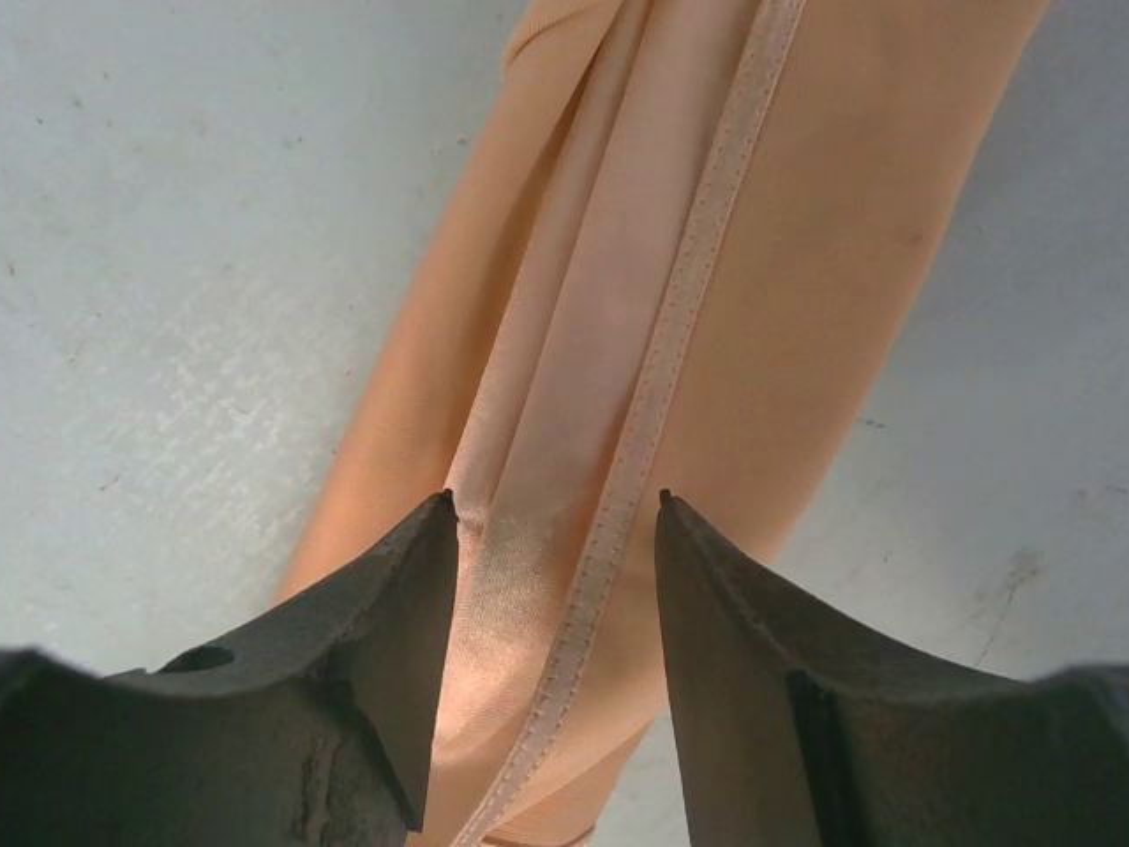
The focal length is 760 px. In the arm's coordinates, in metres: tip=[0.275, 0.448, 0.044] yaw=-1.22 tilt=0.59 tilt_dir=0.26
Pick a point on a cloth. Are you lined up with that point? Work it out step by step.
Cloth: pixel (688, 237)
Where the gripper would land: (552, 499)
Offset right in the picture ≈ 0.026 m
Offset up in the picture ≈ 0.051 m
Picture right, in the arm's axes = (cos(yaw), sin(yaw)) = (cos(-1.22), sin(-1.22)) = (0.344, -0.939)
Picture up, in the arm's axes = (-sin(yaw), cos(yaw)) = (0.939, 0.344)
Move = offset right × picture right + offset up × picture up = 0.026 × (0.344, -0.939) + 0.051 × (0.939, 0.344) = (0.057, -0.007) m
New position = tip + move = (0.275, 0.448) + (0.057, -0.007) = (0.332, 0.441) m
Distance to move = √(0.057² + (-0.007)²) = 0.057 m
Lined up (within 0.02 m)? 0.057 ≥ 0.02, so no
